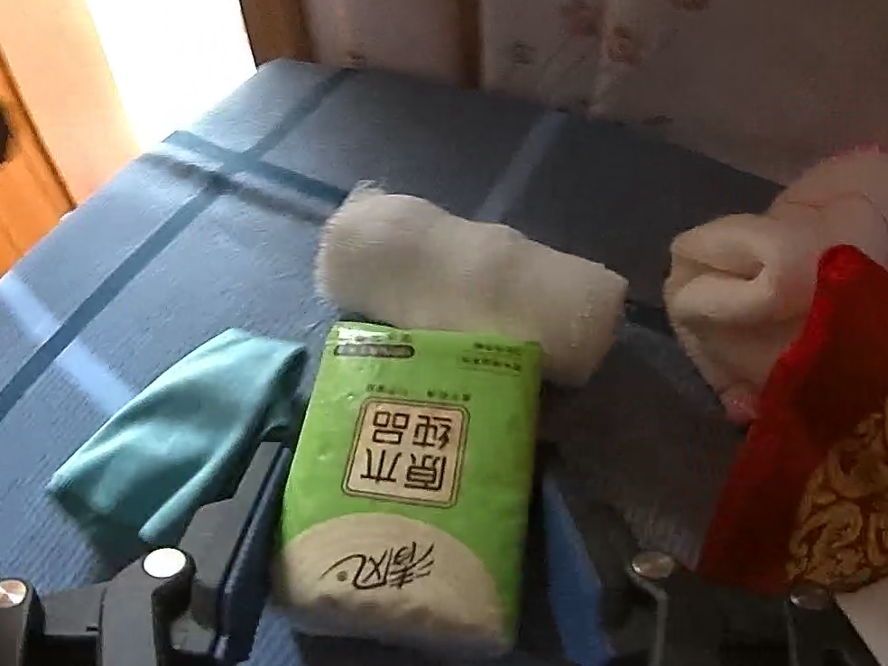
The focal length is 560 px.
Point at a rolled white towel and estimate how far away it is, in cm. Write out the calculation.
Pixel: (471, 270)
Edge pixels: (320, 236), (616, 336)
Size in the image = √((616 - 320)² + (336 - 236)²) = 312 px
Real size ≈ 7.8 cm
Depth = focal length · real size / size in the image = 560 · 7.8 / 312 = 14.0 cm
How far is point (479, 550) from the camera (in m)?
0.090
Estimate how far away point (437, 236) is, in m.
0.137
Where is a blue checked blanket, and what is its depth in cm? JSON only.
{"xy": [38, 324], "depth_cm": 17.1}
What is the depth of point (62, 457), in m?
0.137
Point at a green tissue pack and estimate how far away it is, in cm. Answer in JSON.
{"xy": [412, 468], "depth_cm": 10.0}
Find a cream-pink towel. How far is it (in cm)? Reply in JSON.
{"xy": [760, 270], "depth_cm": 10.3}
